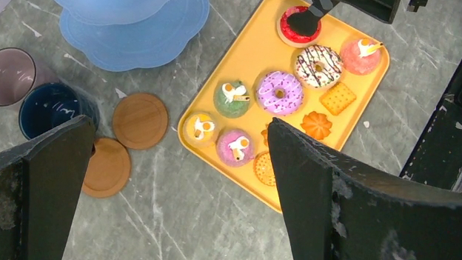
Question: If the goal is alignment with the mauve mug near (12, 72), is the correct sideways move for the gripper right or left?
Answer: left

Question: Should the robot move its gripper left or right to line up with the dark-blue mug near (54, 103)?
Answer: left

